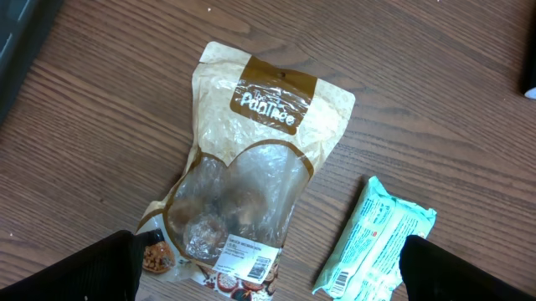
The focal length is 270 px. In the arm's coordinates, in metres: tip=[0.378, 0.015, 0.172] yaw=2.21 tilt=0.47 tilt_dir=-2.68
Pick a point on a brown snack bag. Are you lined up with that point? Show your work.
Brown snack bag: pixel (272, 113)
Where the gripper would land: (252, 189)
Offset right in the picture ≈ 0.018 m
Offset up in the picture ≈ 0.070 m
Picture right, in the arm's axes = (cos(yaw), sin(yaw)) = (cos(2.21), sin(2.21)) = (-0.597, 0.803)
Picture up, in the arm's axes = (-sin(yaw), cos(yaw)) = (-0.803, -0.597)
Move = offset right × picture right + offset up × picture up = 0.018 × (-0.597, 0.803) + 0.070 × (-0.803, -0.597) = (-0.067, -0.027) m
Target = tip + move = (0.378, 0.015) + (-0.067, -0.027) = (0.311, -0.012) m
Distance to move = √((-0.067)² + (-0.027)²) = 0.072 m
Lined up (within 0.02 m)? 0.072 ≥ 0.02, so no
